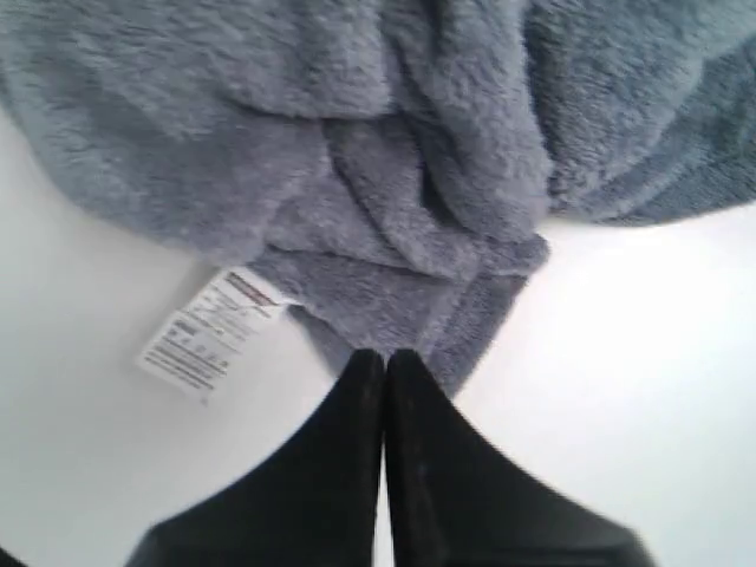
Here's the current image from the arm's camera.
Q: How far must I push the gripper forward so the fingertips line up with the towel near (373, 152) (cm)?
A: 8.9 centimeters
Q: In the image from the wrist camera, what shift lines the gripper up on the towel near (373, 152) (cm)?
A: left 0.1 centimeters and up 4.0 centimeters
